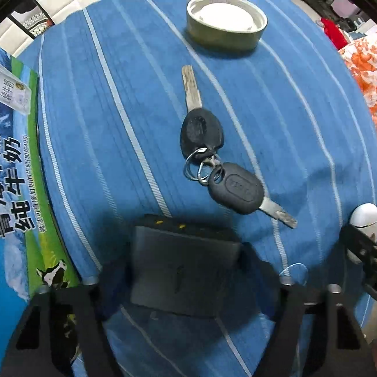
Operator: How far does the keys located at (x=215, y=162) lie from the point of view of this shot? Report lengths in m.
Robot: 0.108 meters
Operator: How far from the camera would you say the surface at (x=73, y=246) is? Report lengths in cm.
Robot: 11.1 centimeters
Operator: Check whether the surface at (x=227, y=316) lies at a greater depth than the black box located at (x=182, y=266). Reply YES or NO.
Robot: YES
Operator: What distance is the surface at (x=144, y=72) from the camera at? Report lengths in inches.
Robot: 4.3 inches
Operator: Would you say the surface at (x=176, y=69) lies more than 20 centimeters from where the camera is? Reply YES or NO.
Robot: NO
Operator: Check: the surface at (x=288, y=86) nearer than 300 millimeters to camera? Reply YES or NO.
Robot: YES
